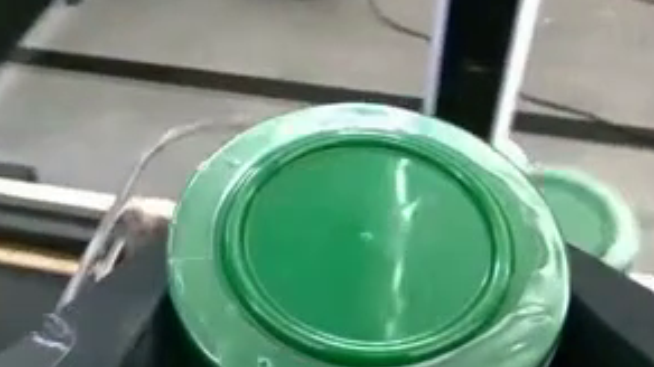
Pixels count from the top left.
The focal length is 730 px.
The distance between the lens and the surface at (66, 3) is 2.0m.
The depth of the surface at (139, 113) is 1.7m.
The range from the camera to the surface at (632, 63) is 1.9m.
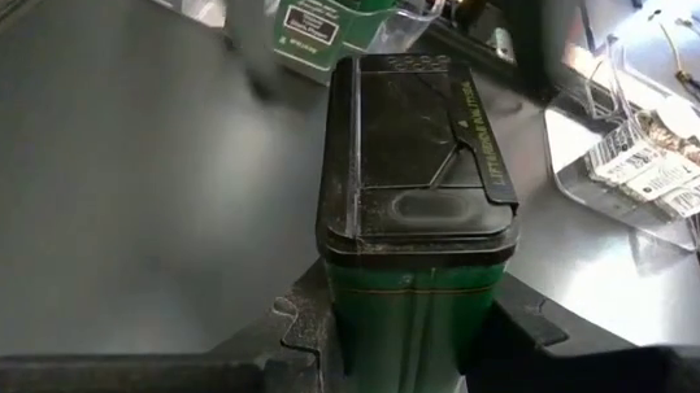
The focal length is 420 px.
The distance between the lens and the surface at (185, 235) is 0.3m.
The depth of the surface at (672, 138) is 0.4m.
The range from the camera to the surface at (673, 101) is 0.4m.
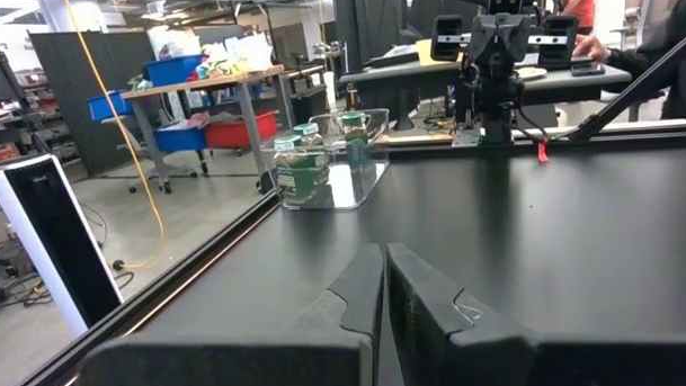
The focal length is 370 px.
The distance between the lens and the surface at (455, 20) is 0.5m.
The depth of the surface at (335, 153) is 0.6m.
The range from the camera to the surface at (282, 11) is 5.1m.
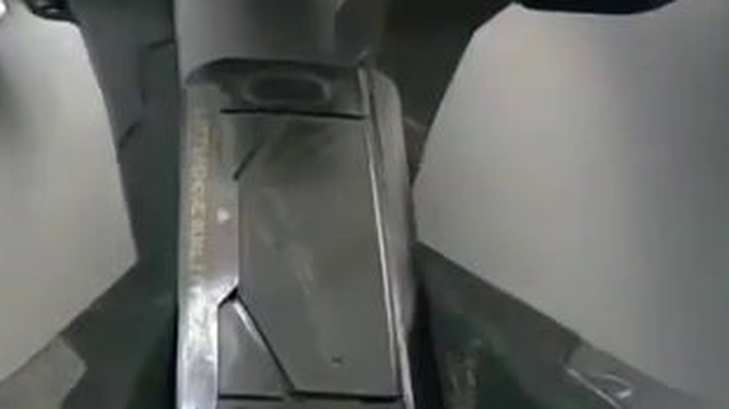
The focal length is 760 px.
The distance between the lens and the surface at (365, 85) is 0.1m.
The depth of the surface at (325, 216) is 0.1m.
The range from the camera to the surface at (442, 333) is 0.1m.
